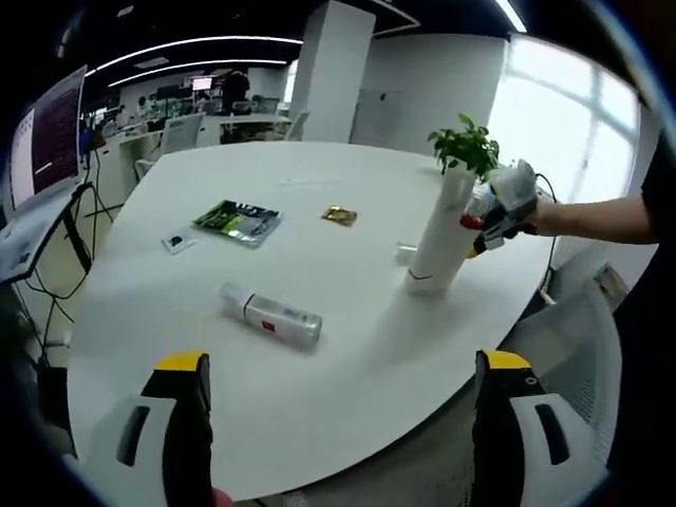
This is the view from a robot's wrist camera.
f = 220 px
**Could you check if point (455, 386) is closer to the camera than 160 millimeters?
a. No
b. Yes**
a

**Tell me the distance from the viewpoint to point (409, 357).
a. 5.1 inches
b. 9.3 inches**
b

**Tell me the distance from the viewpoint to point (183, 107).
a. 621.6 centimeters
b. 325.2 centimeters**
b

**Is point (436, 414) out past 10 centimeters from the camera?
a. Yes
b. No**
a

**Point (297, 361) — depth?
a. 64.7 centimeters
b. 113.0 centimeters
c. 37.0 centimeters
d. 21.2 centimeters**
d

